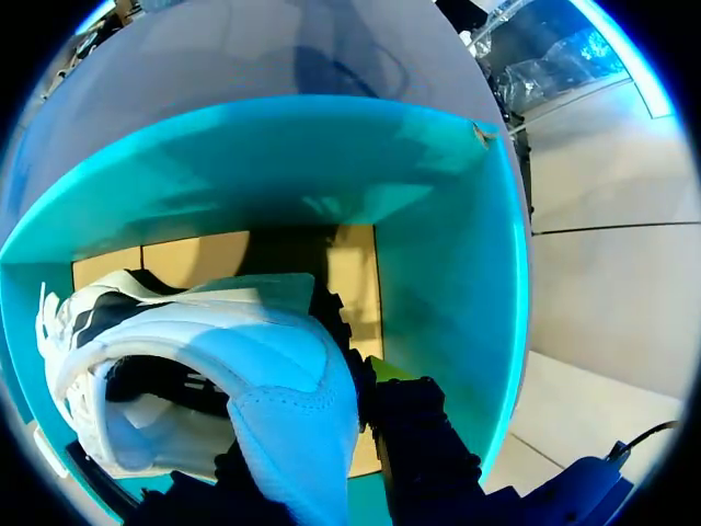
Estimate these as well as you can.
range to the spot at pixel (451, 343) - 10 centimetres.
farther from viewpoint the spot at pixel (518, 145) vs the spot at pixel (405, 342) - The spot at pixel (518, 145).
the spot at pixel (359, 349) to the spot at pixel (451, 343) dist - 11 centimetres.
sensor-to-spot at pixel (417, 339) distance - 13 centimetres.
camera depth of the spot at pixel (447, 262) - 10 centimetres.
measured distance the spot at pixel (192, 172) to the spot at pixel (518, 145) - 190 centimetres.
